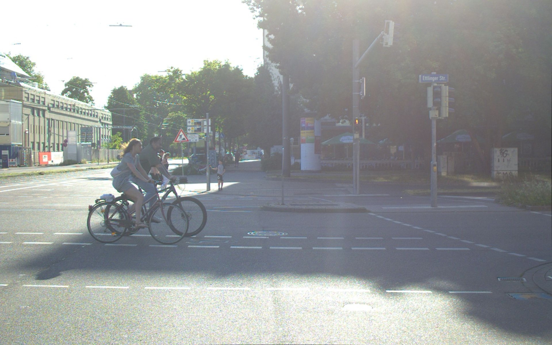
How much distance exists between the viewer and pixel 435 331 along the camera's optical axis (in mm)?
9121

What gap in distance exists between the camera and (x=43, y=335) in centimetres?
839

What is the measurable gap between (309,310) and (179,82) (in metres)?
69.6

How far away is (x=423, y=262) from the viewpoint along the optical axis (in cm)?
1459

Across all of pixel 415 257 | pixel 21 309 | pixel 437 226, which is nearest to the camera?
pixel 21 309

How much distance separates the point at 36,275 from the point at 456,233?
31.4ft

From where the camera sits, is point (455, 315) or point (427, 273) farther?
point (427, 273)

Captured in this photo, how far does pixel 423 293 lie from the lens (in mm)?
11484

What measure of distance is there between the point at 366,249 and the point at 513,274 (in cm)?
347

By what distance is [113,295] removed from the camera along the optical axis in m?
10.8

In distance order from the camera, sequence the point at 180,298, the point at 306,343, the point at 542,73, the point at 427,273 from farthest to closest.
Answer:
1. the point at 542,73
2. the point at 427,273
3. the point at 180,298
4. the point at 306,343

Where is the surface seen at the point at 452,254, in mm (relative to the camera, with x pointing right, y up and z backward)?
(2840, -1360, -15697)

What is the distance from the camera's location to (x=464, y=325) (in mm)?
9411

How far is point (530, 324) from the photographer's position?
375 inches

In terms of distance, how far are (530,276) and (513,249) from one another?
350 cm

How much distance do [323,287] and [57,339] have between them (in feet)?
14.1

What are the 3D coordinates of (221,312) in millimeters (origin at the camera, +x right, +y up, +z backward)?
(-526, -1412, -9791)

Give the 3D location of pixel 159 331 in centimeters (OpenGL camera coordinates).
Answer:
(-102, -143, -872)

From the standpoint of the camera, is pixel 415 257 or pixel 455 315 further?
pixel 415 257

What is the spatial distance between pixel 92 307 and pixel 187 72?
69.6 meters

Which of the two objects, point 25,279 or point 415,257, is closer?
point 25,279

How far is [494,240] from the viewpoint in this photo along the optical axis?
18066 millimetres

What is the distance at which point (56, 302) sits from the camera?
33.8ft
